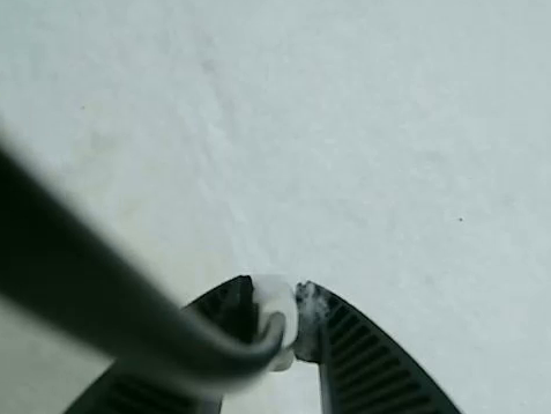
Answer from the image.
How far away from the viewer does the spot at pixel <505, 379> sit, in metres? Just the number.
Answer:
0.206
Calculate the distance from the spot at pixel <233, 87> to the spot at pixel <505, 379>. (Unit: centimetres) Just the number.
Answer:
16.0
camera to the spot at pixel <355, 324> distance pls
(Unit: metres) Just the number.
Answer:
0.113
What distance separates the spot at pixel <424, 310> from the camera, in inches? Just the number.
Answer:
8.2
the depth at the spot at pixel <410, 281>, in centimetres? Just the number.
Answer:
21.0
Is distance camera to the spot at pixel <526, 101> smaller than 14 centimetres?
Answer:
nope
